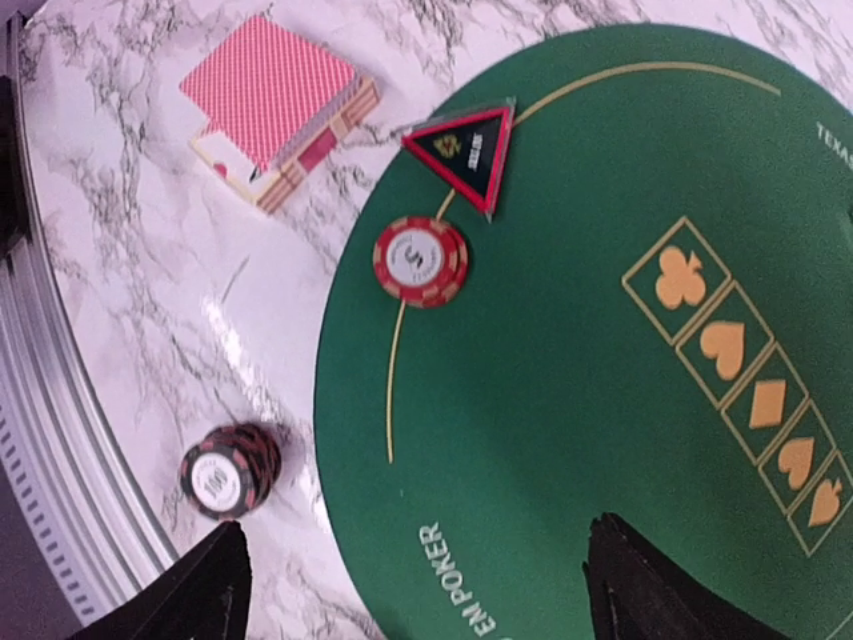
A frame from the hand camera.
1. With depth held fixed, what translation aligns the gripper with the dark triangular token at column 463, row 147 in m? Tell me briefly.
0.024 meters right and 0.067 meters up, then it's aligned.
2. Distance from the jaw tips to the dark triangular token at column 463, row 147 along the approach axis in m? Tell me briefly.
Roughly 0.179 meters.
